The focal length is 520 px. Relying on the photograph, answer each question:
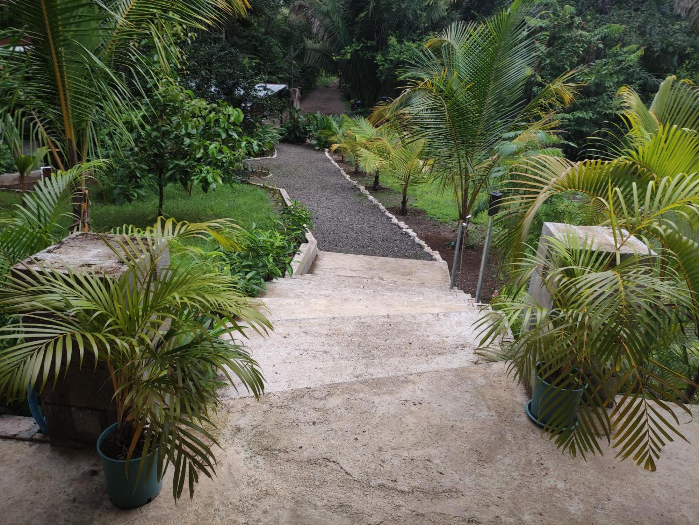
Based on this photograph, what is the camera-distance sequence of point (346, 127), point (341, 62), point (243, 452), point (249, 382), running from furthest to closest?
point (341, 62), point (346, 127), point (243, 452), point (249, 382)

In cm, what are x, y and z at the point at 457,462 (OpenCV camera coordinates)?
(52, 97, 250)

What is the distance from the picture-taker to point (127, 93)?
12.5 feet

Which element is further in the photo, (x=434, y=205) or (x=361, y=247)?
(x=434, y=205)

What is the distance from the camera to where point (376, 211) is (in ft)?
34.0

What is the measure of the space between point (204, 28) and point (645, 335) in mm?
3331

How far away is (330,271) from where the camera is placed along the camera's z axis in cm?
692

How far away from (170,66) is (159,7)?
2.09 metres

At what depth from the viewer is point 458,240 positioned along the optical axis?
5473mm

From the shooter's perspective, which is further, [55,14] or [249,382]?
[55,14]

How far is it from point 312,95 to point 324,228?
20686mm

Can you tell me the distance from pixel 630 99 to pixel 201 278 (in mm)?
3708

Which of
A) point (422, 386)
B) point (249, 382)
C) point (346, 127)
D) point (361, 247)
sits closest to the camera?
point (249, 382)

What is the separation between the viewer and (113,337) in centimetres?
180

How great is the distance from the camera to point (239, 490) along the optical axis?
88.0 inches

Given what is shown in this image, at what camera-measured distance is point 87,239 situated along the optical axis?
257 centimetres

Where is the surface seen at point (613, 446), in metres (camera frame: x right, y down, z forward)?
(1.15, 0.80, 2.25)

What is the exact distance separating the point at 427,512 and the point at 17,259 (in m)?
2.47

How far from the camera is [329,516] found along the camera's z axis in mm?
2141

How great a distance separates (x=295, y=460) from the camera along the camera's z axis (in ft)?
8.00

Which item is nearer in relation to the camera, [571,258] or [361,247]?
[571,258]

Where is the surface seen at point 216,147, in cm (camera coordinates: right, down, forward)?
(-184, -160, 715)

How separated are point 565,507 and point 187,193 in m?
8.77
